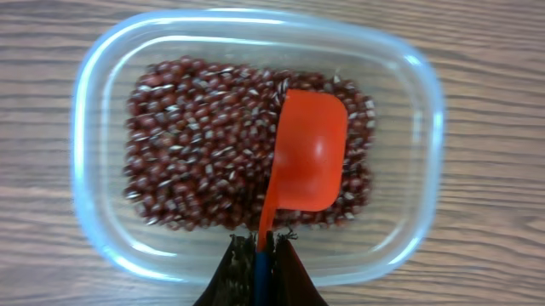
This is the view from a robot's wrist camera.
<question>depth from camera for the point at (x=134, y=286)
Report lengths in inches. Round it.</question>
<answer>7in.</answer>
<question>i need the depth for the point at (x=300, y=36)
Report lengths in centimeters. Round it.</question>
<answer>18cm.</answer>
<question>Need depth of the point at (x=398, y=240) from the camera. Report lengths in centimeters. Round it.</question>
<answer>21cm.</answer>
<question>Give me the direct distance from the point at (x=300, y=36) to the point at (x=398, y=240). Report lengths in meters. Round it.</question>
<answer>0.16m.</answer>
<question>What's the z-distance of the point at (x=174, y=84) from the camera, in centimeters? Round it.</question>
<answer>15cm.</answer>
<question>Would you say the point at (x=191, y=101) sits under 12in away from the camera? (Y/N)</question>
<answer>Y.</answer>
